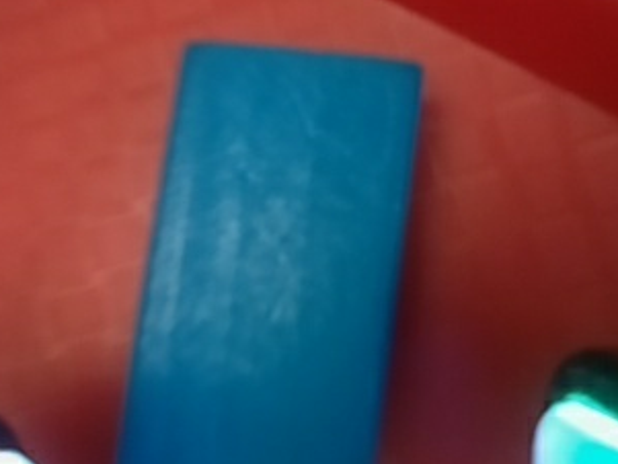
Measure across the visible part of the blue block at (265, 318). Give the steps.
Physical size ≈ 3.4 cm
Edges: (140, 302), (393, 336)
Size in pixels = sqrt((393 - 140)^2 + (336 - 302)^2) = 255 px
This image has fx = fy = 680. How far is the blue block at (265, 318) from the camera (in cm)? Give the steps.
Distance = focal length * physical size / size in pixels = 680 * 3.4 / 255 = 9.1 cm
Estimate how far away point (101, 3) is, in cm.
10.6
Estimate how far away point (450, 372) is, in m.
0.093
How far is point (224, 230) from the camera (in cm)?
9.0
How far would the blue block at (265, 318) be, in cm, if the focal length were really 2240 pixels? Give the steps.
Distance = focal length * physical size / size in pixels = 2240 * 3.4 / 255 = 29.9 cm
